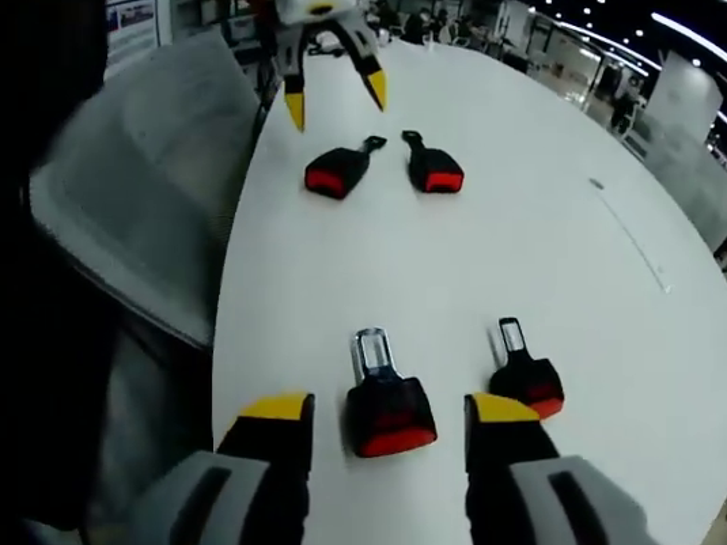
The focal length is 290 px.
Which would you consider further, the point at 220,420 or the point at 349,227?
the point at 349,227

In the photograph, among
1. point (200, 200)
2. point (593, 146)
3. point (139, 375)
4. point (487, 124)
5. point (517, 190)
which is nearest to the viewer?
point (139, 375)

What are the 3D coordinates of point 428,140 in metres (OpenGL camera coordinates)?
(0.098, 0.201, -0.398)

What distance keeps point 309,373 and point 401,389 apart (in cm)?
6.9

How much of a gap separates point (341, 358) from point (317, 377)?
0.022 m

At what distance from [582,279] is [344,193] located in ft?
0.927

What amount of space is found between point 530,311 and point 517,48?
623.8 cm

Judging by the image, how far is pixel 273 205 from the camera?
0.287m

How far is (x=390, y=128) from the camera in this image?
16.26 inches

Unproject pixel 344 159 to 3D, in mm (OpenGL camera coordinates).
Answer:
(-21, 123, -297)

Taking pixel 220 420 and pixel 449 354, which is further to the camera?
pixel 449 354

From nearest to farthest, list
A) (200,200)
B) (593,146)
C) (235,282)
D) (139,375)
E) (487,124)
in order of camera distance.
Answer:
1. (139,375)
2. (235,282)
3. (200,200)
4. (487,124)
5. (593,146)

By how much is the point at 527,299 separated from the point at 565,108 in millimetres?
1050

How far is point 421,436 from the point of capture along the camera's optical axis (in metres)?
0.141

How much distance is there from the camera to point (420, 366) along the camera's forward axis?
0.645 feet

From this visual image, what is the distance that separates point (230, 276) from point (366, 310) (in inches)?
4.78

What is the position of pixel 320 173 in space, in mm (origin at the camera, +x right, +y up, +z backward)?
(-46, 104, -286)

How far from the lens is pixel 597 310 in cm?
23.1

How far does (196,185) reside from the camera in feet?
0.860

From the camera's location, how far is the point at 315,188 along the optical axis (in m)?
0.300

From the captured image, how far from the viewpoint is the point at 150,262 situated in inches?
6.83

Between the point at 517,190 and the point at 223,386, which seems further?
the point at 517,190

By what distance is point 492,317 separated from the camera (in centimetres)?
22.3
